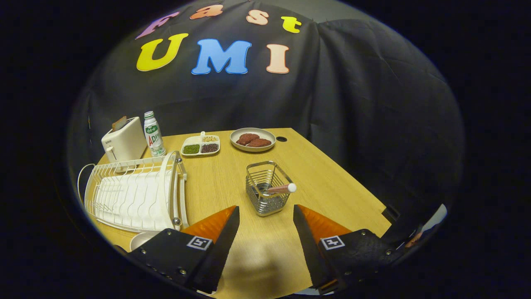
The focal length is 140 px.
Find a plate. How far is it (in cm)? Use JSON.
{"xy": [264, 134], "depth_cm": 66.3}
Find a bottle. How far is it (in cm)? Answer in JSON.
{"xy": [154, 138], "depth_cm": 33.7}
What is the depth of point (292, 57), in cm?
71.5
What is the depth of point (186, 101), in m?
0.626
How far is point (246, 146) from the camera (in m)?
0.514
